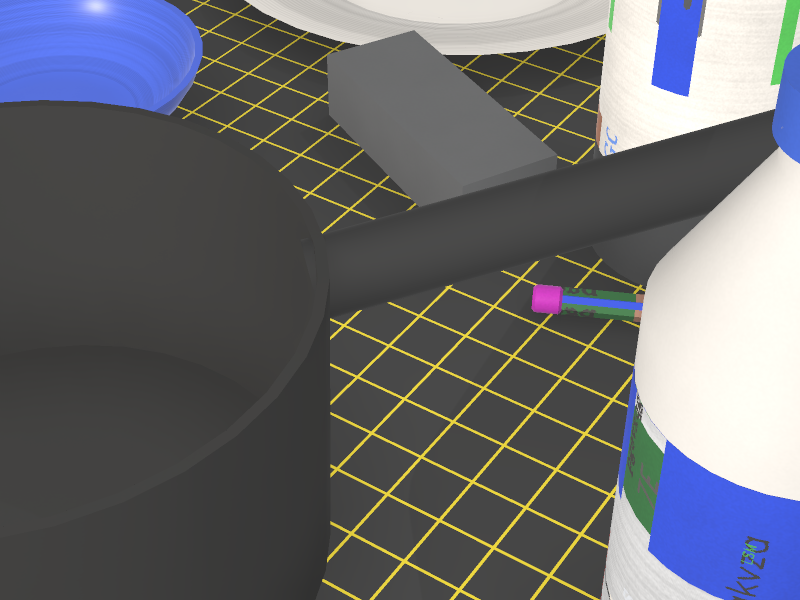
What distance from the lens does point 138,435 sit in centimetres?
44.6

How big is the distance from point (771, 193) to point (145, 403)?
9.63 inches

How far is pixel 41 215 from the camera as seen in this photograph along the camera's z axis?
1.459ft

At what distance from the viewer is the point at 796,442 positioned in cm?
27.2

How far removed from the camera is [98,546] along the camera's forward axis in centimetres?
30.8

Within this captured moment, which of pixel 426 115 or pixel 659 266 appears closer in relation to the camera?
pixel 659 266

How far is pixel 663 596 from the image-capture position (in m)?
0.318

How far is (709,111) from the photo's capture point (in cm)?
45.6

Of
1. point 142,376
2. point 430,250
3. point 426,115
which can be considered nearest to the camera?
point 430,250

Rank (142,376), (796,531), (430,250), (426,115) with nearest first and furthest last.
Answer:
(796,531), (430,250), (142,376), (426,115)

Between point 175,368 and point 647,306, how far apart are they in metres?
0.214

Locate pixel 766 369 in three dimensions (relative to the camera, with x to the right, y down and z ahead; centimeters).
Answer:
(6.9, 1.3, 27.0)

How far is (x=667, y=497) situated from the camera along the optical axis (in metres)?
0.302

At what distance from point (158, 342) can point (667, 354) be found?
0.750 feet

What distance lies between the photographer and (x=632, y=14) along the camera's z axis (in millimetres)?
455

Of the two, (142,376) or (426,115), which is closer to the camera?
(142,376)

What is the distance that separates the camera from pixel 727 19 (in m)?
0.435

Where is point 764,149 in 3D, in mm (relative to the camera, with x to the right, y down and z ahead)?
(94, -39, 372)

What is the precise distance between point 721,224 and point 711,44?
17.4 centimetres

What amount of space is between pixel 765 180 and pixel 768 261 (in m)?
0.016

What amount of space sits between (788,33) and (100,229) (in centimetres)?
21.9

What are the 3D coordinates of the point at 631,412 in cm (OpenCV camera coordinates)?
(5.0, 2.4, 31.2)

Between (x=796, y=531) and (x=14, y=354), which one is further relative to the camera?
(x=14, y=354)
